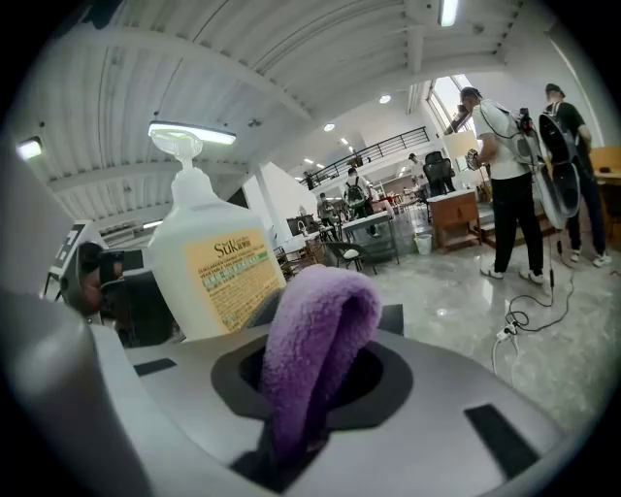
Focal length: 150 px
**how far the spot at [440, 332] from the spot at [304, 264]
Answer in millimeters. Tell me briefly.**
As the crow flies, the spot at [440, 332] to the spot at [304, 264] is 2417 mm.

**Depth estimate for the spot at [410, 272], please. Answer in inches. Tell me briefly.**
In this image, the depth of the spot at [410, 272] is roughly 66.3 in.

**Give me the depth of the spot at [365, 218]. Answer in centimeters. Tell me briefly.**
The spot at [365, 218] is at a depth of 215.9 cm.

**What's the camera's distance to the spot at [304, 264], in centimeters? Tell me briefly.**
The range from the camera to the spot at [304, 264] is 290.9 cm.

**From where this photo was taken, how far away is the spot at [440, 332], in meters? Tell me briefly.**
From where the picture was taken, the spot at [440, 332] is about 0.780 m away.

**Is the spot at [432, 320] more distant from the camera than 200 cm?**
no

